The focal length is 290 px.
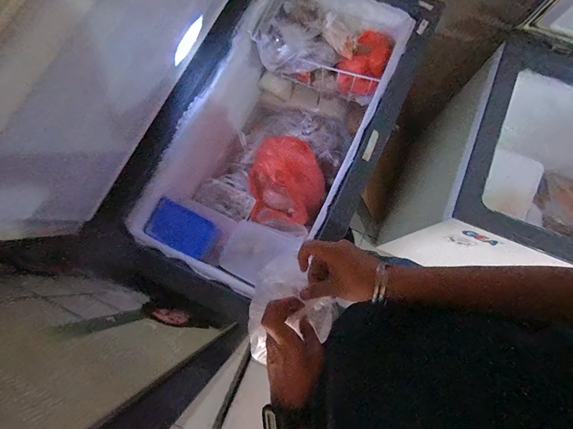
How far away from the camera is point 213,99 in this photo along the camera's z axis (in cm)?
107.4

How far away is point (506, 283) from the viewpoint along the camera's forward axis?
387 mm

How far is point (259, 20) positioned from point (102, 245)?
0.786 m

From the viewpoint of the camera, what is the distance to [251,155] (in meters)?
1.148

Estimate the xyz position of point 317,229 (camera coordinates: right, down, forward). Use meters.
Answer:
(0.079, 0.038, 0.746)

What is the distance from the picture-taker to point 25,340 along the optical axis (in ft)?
1.184

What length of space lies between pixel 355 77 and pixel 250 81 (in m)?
0.414

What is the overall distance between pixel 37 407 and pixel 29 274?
294 mm

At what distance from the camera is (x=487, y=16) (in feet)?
2.839

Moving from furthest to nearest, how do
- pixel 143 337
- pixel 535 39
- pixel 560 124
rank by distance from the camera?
1. pixel 560 124
2. pixel 535 39
3. pixel 143 337

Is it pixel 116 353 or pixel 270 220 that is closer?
pixel 116 353

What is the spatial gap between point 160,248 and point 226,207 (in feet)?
0.959

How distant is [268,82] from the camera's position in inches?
44.83

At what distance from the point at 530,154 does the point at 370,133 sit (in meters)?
0.851

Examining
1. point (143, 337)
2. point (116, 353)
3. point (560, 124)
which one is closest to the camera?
point (116, 353)

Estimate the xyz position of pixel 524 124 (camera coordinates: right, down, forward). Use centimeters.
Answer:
(84.9, -32.2, 102.7)

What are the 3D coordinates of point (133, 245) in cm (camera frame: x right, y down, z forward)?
(-37.9, 7.8, 72.8)

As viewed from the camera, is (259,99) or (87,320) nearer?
(87,320)

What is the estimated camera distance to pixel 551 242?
27.55 inches

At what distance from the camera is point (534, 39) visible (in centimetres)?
82.1

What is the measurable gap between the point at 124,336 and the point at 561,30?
1.214 m

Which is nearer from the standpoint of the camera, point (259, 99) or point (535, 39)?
point (535, 39)

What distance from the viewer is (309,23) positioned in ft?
2.903
